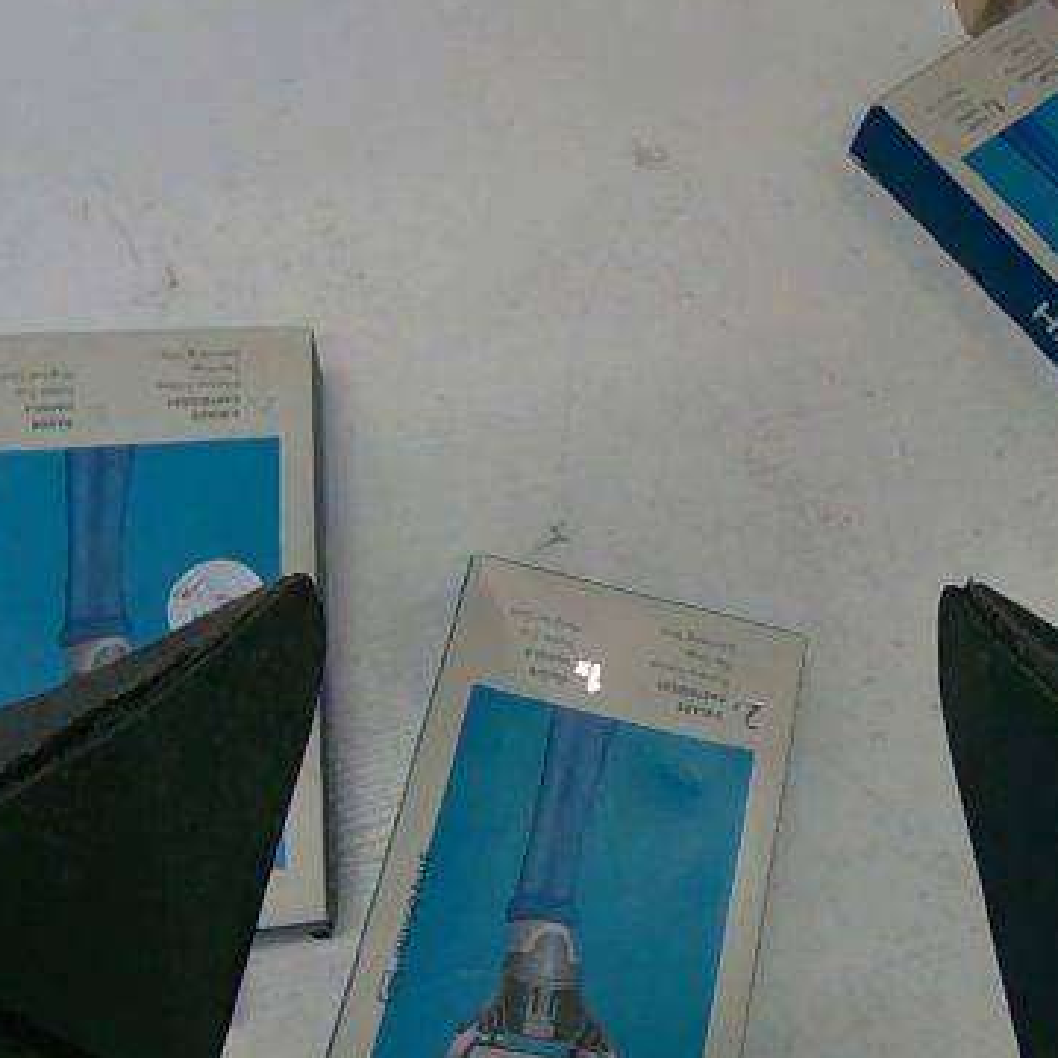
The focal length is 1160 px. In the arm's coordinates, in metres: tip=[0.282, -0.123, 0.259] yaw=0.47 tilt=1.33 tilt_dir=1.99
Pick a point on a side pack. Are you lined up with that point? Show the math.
Side pack: pixel (124, 589)
Where the gripper would land if it went straight down: (526, 824)
Gap right in the image ≈ -0.123 m
Gap up in the image ≈ 0.062 m
Image right, in the arm's axes = (cos(yaw), sin(yaw)) = (cos(0.47), sin(0.47)) = (0.892, 0.453)
Image up, in the arm's axes = (-sin(yaw), cos(yaw)) = (-0.453, 0.892)
Move = gap right * image right + gap up * image up = -0.123 * (0.892, 0.453) + 0.062 * (-0.453, 0.892) = (-0.138, 0.000) m
Goal = tip + move = (0.282, -0.123) + (-0.138, 0.000) = (0.144, -0.123) m
Distance to move = sqrt((-0.138)^2 + 0.000^2) = 0.138 m
Lined up (within 0.02 m)? 0.138 >= 0.02, so no
